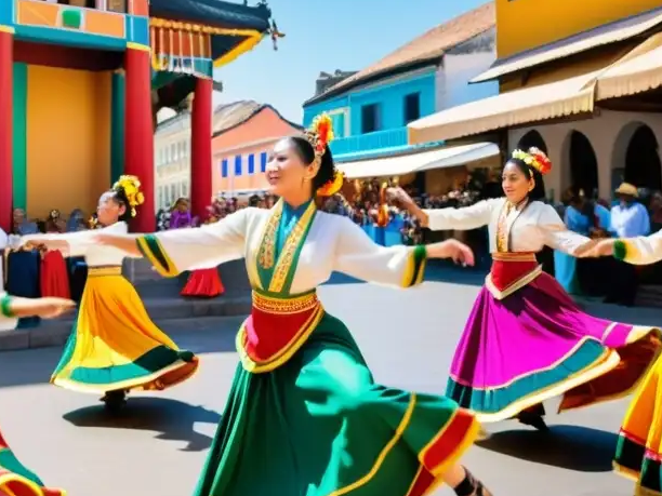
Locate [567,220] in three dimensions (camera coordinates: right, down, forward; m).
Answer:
(4.06, -0.47, 13.56)

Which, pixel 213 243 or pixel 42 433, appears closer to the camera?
pixel 213 243

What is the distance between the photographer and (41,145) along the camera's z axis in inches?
603

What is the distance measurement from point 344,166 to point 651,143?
41.5ft

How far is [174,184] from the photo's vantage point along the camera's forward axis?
45.5m

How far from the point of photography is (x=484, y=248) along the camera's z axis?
845 inches

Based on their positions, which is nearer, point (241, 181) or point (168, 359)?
point (168, 359)

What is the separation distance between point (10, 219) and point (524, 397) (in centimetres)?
1092

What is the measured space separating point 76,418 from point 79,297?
6106 mm

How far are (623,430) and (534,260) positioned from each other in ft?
4.63

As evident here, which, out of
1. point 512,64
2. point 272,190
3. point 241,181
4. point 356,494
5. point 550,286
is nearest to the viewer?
point 356,494

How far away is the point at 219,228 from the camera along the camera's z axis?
3204 millimetres

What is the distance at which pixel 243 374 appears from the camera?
3052 millimetres

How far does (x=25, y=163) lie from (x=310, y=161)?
1337 cm

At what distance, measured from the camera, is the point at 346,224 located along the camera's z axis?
10.2ft

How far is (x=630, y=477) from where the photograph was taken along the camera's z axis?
12.4 ft

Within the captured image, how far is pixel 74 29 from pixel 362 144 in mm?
15142

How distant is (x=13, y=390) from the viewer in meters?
6.62

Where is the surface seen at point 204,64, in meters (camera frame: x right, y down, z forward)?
(-2.70, -3.95, 16.09)

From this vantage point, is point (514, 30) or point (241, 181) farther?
point (241, 181)

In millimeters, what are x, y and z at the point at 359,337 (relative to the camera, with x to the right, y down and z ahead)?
(343, 1105, 9491)

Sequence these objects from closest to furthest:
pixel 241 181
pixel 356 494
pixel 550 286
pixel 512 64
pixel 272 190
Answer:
pixel 356 494
pixel 272 190
pixel 550 286
pixel 512 64
pixel 241 181

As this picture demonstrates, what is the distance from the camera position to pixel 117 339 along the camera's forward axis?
579 centimetres
